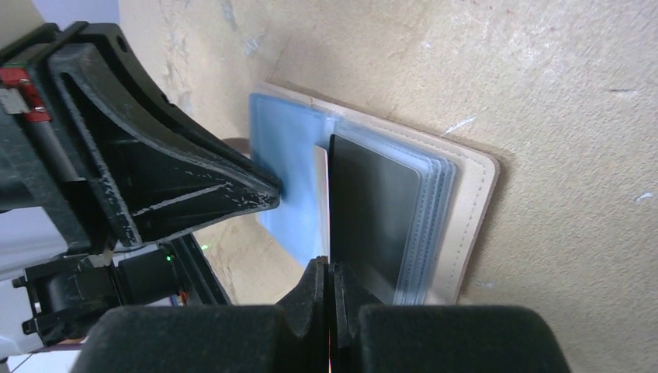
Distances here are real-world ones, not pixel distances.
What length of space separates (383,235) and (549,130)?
7.5cm

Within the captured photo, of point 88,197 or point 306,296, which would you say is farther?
point 88,197

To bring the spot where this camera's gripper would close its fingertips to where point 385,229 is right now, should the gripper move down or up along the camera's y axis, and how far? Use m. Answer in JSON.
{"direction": "up", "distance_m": 0.019}

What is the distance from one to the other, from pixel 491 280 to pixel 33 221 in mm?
749

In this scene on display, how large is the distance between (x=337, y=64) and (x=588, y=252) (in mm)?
128

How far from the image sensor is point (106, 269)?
0.377 metres

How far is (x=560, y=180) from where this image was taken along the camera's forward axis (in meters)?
0.104

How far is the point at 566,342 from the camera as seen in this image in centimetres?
11.2

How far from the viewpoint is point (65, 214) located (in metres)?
0.149

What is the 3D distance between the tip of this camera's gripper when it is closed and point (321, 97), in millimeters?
91

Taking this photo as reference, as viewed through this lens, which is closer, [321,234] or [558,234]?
[558,234]

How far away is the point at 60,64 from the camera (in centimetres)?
12.0

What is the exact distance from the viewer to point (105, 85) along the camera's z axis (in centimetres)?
13.4

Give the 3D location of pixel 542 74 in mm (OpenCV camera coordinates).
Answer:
(64, -35, 102)

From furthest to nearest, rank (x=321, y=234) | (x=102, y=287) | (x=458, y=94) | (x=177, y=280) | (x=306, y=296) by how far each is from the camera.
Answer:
(x=177, y=280) > (x=102, y=287) > (x=321, y=234) > (x=458, y=94) > (x=306, y=296)

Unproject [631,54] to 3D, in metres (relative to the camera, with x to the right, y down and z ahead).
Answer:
(0.077, -0.035, 0.086)

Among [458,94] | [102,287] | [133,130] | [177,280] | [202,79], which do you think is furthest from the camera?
[177,280]

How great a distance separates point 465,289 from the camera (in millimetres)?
137

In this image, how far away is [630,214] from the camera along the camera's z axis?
9.3 centimetres

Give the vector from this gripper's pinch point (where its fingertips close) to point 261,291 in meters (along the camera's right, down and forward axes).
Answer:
(-0.061, 0.051, 0.142)

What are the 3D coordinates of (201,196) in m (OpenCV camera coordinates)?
(-0.076, 0.004, 0.190)

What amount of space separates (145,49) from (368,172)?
1.214 feet

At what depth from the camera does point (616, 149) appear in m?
0.092

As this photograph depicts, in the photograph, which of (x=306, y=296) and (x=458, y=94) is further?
(x=458, y=94)

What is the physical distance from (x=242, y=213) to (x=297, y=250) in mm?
42

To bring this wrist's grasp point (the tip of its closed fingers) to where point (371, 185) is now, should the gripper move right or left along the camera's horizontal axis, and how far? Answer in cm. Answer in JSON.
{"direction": "right", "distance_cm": 1.8}

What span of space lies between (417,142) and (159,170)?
0.129 metres
